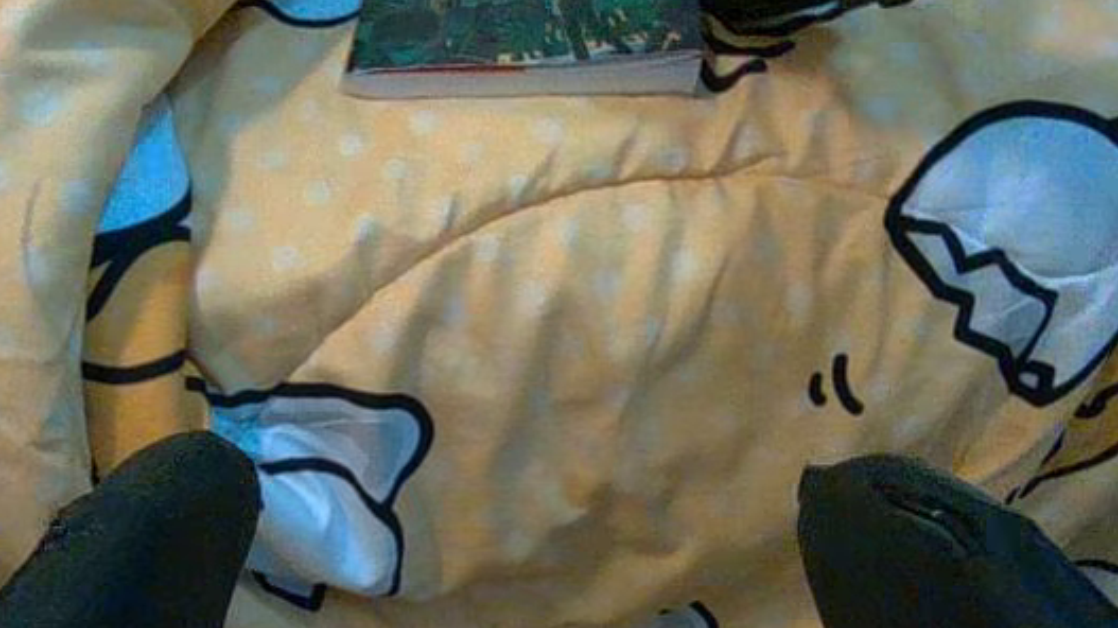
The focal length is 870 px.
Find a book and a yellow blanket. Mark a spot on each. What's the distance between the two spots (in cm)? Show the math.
Book: at (488, 1), depth: about 33.6 cm
Yellow blanket: at (531, 353), depth: about 30.9 cm
Offset in the image plane: about 14.0 cm
Depth offset = 33.6 - 30.9 = 2.7 cm
Total distance = sqrt(offset in the image plane^2 + depth offset^2) = sqrt(14.0^2 + 2.7^2) = 14.3 cm
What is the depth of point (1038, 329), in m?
0.343
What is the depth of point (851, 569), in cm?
9.1
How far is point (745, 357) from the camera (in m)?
0.324
